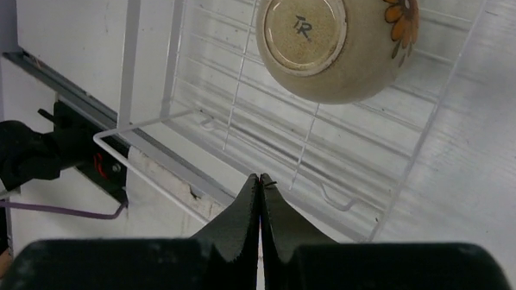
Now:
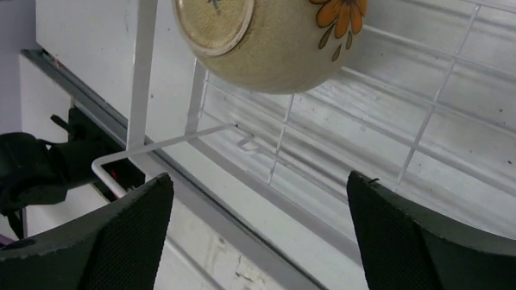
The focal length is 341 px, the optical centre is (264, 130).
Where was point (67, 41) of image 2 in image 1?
[50, 44]
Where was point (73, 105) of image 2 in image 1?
[58, 100]
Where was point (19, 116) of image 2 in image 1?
[1, 112]
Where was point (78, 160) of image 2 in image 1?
[67, 144]
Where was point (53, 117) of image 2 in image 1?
[39, 111]
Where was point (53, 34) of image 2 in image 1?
[36, 37]
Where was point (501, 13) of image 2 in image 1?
hidden
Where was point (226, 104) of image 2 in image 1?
[191, 94]
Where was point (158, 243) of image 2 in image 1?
on the gripper
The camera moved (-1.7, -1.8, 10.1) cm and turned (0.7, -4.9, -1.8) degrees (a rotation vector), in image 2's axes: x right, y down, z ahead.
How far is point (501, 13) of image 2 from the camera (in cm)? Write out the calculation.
Same point in image 1: hidden, so can't triangulate
Estimated depth ≈ 18.5 cm
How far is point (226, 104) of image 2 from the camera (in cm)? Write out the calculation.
Same point in image 1: (191, 94)
Lens distortion: small
Corrected for the turn = (191, 94) rotated by (-0.7, 4.9, 1.8) degrees = (222, 97)
Parallax in y = 97 - 104 = -7 px, too small to triangulate
Estimated depth ≈ 32.8 cm
